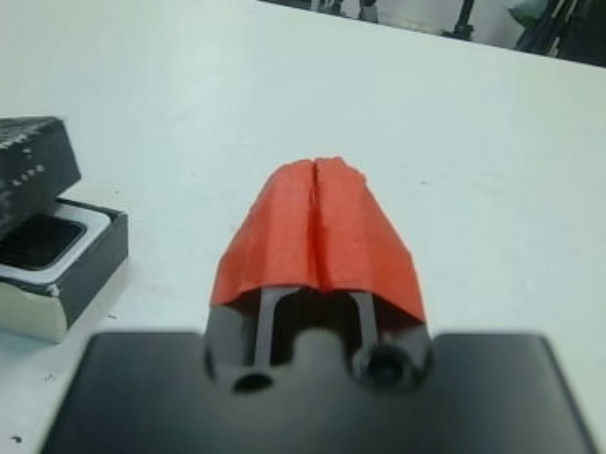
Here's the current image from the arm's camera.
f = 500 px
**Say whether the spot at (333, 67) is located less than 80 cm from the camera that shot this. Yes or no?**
Yes.

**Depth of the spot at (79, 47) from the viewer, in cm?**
39

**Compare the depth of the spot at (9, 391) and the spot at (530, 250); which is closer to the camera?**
spot at (9, 391)

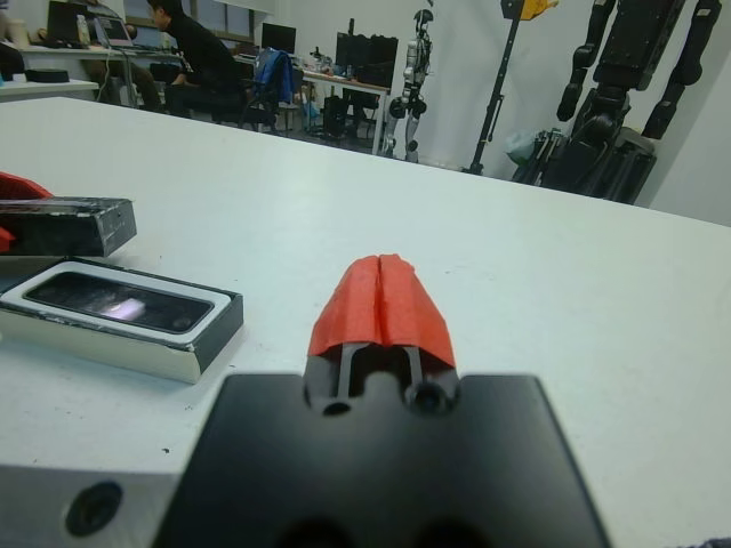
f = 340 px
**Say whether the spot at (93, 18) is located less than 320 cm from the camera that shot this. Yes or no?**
Yes.

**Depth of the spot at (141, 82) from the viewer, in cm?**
217

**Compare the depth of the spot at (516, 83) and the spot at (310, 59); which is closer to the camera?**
spot at (516, 83)

